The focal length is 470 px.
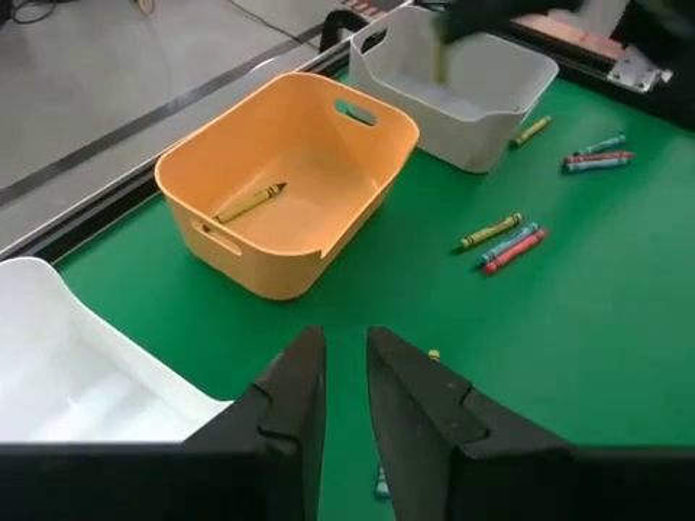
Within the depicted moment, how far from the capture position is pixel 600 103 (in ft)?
2.078

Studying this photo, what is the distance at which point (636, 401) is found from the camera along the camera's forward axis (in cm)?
36.5

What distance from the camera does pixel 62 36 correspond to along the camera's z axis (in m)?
2.115

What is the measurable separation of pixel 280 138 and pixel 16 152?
163.7cm

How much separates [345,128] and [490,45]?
0.701ft

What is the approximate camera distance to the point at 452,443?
0.061 m

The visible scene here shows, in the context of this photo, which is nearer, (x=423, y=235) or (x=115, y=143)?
(x=423, y=235)

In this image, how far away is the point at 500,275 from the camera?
42.4 centimetres

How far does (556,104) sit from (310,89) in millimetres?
347

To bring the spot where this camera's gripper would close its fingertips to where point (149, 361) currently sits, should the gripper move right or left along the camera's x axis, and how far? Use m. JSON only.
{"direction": "left", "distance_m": 0.120}

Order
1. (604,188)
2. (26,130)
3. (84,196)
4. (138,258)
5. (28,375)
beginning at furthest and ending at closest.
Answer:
(26,130)
(84,196)
(604,188)
(138,258)
(28,375)

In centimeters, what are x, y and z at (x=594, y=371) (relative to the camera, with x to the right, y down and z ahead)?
(18.9, 8.6, 37.7)

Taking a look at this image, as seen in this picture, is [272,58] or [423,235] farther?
[272,58]

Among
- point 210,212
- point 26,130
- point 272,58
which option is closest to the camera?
point 210,212

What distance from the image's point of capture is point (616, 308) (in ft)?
1.377

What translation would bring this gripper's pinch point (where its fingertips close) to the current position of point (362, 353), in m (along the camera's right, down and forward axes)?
(0.011, 0.050, 0.245)

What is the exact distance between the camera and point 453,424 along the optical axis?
0.064 metres

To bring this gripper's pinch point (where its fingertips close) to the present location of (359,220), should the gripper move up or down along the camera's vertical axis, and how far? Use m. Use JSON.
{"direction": "up", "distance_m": 0.053}

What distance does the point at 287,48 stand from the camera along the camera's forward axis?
2307 millimetres

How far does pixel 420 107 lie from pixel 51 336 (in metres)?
0.388

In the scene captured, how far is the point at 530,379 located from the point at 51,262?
0.389m

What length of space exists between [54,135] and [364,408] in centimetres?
186.1

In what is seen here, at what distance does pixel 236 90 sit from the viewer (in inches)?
79.75

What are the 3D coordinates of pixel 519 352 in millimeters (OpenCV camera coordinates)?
(133, 72, 377)

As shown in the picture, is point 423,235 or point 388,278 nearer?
point 388,278

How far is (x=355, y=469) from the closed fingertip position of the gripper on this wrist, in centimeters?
22.4

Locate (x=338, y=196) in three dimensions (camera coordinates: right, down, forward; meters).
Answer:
(-0.010, -0.062, 0.452)
